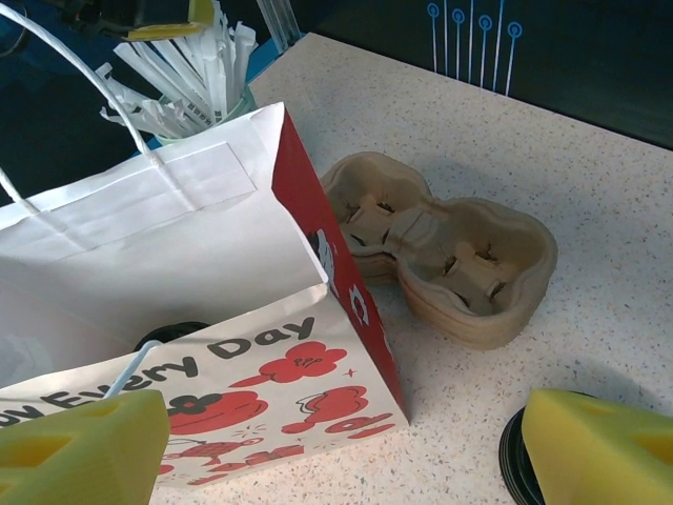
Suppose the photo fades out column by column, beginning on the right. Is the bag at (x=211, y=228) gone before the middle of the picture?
No.
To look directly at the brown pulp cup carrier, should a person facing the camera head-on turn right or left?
Left.
